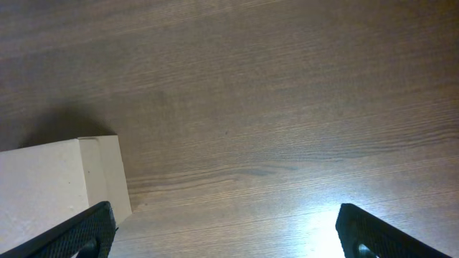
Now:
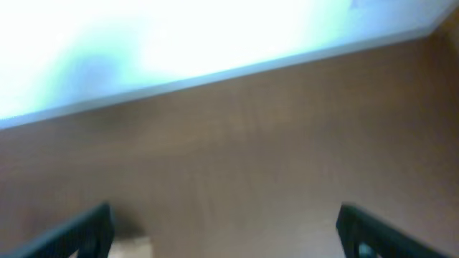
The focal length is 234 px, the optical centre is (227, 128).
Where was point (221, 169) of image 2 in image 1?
[195, 62]
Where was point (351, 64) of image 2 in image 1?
out of view
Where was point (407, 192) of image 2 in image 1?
[392, 87]
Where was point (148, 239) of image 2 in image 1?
[116, 137]
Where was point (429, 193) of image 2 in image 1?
[414, 87]
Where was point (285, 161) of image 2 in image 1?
[267, 53]
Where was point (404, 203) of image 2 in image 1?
[386, 98]
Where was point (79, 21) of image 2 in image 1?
out of view
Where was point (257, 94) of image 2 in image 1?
out of view
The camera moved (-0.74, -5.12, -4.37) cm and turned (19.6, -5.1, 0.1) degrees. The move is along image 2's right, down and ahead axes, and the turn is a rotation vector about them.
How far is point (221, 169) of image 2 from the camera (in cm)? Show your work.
Match in image 1: (195, 62)
Lens distortion: small
Without the rotation = (195, 62) rotated by (-19.6, 5.1, -0.1) degrees = (217, 144)
Parallax in y = 144 - 169 = -25 px
Pixels from centre = 144 - 128 = 16 px
Depth = (focal length * move down - pixels from centre * move ahead) / parallax = (234 * (-5.12) - 16 * (-4.37)) / (-25) = (-1198.08 - (-69.92)) / (-25) = -1128.16 / (-25) = 45.1 cm
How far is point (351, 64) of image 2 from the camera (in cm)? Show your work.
Match in image 1: out of view, so can't triangulate
Estimated depth ~ 48.7 cm
